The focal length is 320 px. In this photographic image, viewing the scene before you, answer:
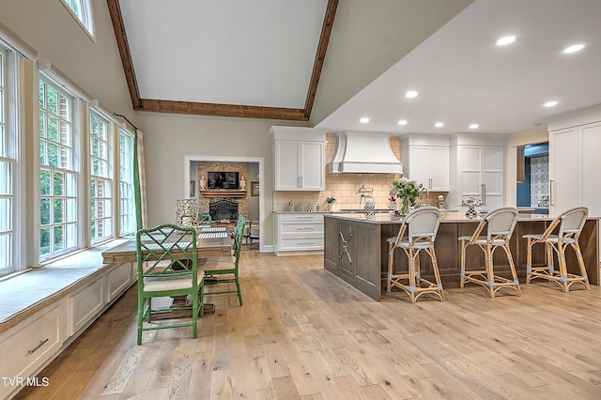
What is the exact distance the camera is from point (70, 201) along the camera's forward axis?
11.3 ft

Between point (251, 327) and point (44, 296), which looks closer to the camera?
point (44, 296)

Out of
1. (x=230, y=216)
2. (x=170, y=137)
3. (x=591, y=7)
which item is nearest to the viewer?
(x=591, y=7)

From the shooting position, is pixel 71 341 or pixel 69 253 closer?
pixel 71 341

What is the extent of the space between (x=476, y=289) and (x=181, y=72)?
19.2 feet

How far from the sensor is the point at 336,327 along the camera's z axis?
2.87m

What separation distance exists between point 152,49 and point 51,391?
528 cm

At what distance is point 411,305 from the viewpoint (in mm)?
3432

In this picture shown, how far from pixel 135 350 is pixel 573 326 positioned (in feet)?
11.9

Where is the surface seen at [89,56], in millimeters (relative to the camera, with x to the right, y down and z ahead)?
(-2505, -1701, 3861)

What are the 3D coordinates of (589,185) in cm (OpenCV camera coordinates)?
(471, -24, 530)

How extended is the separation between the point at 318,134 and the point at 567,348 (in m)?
5.24

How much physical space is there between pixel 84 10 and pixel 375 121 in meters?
4.63

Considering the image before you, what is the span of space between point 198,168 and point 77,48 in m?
7.31

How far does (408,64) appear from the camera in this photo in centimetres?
351

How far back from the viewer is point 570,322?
2914mm

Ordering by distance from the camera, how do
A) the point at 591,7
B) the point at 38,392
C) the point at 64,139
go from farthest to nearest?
the point at 64,139 → the point at 591,7 → the point at 38,392

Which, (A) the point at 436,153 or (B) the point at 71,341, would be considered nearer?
(B) the point at 71,341

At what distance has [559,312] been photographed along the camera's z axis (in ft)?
10.5

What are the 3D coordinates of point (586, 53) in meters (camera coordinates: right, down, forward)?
(2.86, -1.46, 3.25)

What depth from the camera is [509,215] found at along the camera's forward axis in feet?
12.1

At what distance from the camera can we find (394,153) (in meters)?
7.50

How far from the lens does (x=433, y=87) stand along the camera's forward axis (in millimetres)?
4242
